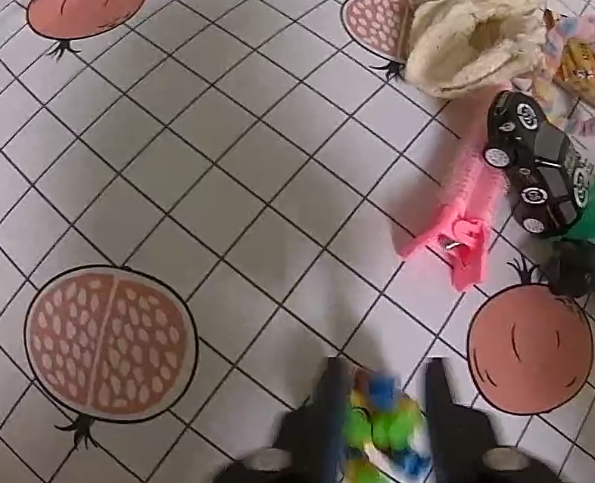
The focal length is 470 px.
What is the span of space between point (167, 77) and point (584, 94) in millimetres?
211

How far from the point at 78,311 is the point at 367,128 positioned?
0.147 metres

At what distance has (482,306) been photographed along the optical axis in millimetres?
187

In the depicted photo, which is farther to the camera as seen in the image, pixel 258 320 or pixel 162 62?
pixel 162 62

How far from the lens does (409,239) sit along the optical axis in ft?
0.634

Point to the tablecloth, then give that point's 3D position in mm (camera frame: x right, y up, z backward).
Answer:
(156, 97), at (-66, 65, -199)

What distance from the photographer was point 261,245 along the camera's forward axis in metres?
0.184

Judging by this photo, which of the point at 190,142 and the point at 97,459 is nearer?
the point at 97,459

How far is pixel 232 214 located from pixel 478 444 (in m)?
0.134

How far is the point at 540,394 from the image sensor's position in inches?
6.99

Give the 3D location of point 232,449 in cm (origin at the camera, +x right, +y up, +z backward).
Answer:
(-2.6, -7.6, -15.8)

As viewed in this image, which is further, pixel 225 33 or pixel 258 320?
pixel 225 33

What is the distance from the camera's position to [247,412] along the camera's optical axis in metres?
0.164

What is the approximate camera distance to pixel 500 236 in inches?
7.84

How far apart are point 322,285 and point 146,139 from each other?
98 millimetres

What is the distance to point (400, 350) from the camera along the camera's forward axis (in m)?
0.178

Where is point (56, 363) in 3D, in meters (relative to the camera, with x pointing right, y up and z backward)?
(-0.096, -0.046, -0.159)

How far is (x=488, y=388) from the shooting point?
0.578ft
